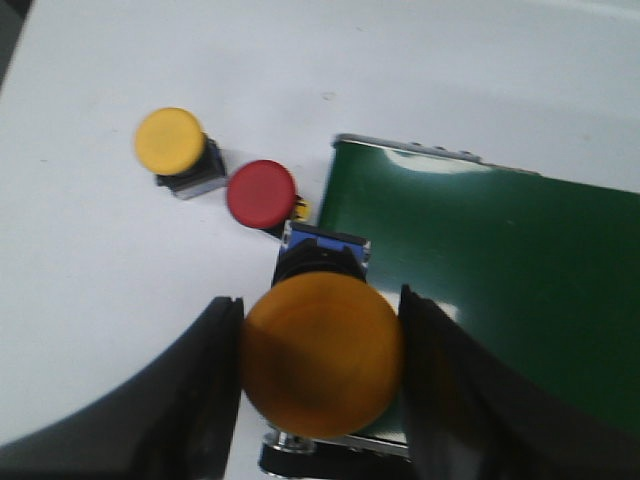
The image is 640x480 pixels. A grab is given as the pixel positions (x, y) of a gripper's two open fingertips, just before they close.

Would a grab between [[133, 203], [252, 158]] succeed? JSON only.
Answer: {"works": false, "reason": "blocked"}

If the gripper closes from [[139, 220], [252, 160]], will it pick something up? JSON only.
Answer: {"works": false, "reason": "slips"}

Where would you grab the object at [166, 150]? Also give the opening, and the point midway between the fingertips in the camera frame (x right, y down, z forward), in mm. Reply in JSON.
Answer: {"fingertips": [[146, 192], [221, 121]], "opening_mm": 62, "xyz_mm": [-83, -37, 298]}

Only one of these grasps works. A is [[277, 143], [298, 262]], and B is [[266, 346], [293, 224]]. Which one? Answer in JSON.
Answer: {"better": "A", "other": "finger_hits_object"}

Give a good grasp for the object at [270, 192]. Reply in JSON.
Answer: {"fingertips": [[224, 233], [311, 177]]}

